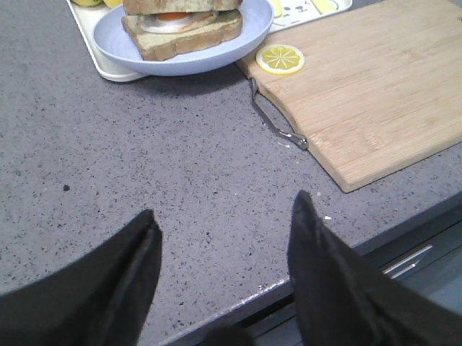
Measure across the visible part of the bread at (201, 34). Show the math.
Real size ≈ 13.4 cm
Edge pixels: (131, 38), (240, 32)
Size in pixels = √((240 − 131)² + (38 − 32)²) = 109 px
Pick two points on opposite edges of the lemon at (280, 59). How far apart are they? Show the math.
Real size ≈ 5.7 cm
Edge pixels: (256, 59), (304, 59)
Size in pixels = 304 − 256 = 48 px
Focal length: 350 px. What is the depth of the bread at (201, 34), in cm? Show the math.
Distance = focal length × real size / size in pixels = 350 × 13.4 / 109 = 43.0 cm
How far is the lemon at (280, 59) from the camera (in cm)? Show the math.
Distance = focal length × real size / size in pixels = 350 × 5.7 / 48 = 41.6 cm
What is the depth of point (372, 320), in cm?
7.0
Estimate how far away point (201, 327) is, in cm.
25.5
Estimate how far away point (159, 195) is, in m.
0.325
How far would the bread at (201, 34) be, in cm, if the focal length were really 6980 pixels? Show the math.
Distance = focal length × real size / size in pixels = 6980 × 13.4 / 109 = 858.1 cm
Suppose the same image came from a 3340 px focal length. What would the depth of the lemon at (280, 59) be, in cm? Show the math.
Distance = focal length × real size / size in pixels = 3340 × 5.7 / 48 = 396.6 cm
